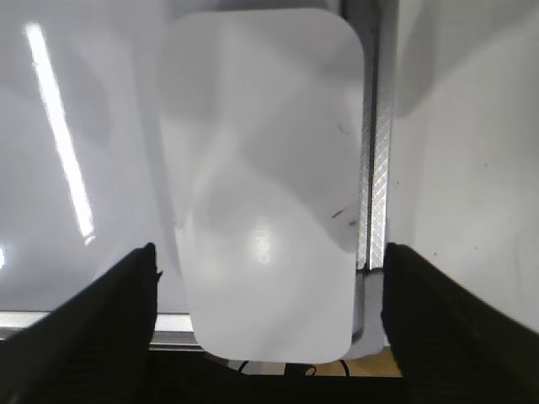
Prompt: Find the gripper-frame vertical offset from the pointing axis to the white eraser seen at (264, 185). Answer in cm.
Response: up by 2.0

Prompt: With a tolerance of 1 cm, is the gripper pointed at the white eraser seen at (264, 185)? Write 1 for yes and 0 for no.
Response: 0

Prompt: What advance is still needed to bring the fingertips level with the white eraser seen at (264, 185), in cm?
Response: 1.7

